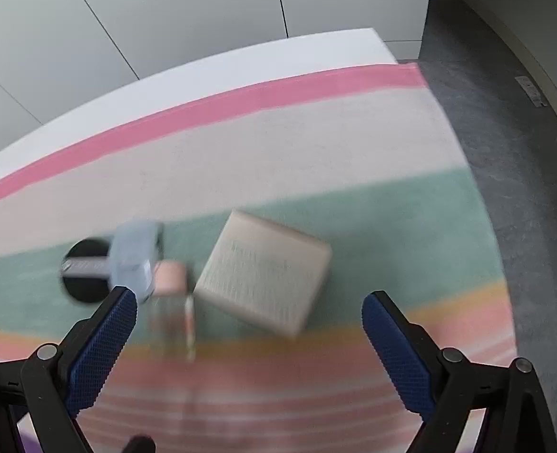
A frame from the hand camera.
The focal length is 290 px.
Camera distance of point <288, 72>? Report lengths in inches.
That's 9.1 in.
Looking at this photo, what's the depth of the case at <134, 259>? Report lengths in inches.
That's 7.0 in.
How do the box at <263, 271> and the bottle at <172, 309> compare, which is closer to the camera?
Going with the box.
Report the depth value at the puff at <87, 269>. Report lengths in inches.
Roughly 7.0 in.
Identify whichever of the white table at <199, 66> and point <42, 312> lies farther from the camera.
The white table at <199, 66> is farther.
